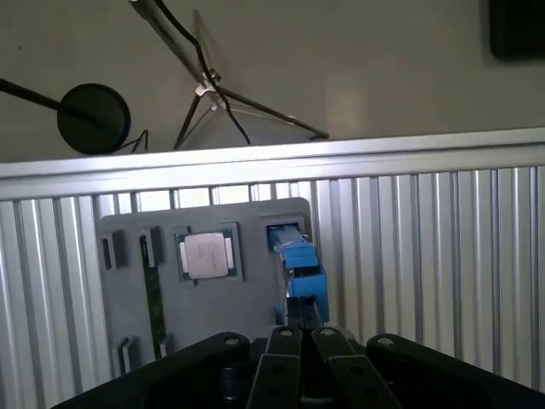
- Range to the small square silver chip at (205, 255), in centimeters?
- 32.0 centimeters or so.
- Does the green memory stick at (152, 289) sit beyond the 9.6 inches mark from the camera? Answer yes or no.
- yes
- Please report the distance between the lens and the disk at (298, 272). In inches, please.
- Close to 7.3 inches.
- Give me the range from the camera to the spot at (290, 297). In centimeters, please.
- The camera is 17.3 centimeters from the spot at (290, 297).
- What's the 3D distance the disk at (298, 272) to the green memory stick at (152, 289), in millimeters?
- I'd say 193 millimeters.
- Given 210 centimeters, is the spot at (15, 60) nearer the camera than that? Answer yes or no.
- yes
